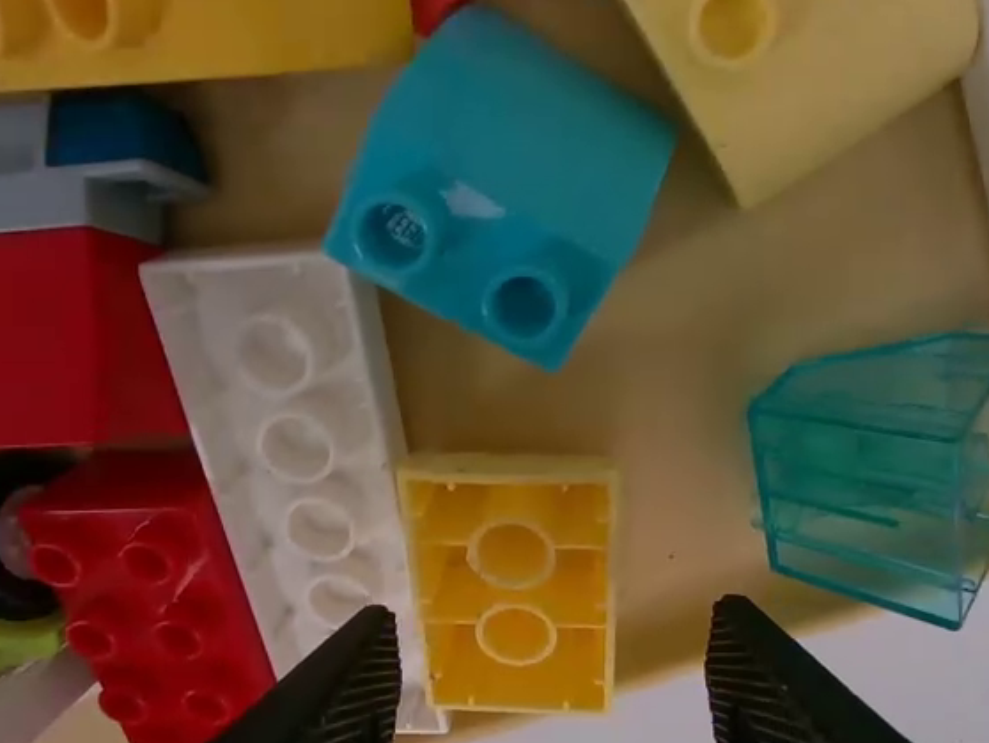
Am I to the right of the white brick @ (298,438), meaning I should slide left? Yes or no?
Yes.
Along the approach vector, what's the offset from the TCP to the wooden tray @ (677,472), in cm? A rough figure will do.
Approx. 3 cm.
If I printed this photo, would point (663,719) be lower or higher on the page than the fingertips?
In the photo, point (663,719) appears lower than the fingertips.
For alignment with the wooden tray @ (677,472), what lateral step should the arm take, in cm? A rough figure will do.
That's 2 cm to the right.
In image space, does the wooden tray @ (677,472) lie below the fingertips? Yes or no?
No.
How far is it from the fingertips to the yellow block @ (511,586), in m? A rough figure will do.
I estimate 0.02 m.
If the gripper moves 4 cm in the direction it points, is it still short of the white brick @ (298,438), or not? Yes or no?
No.
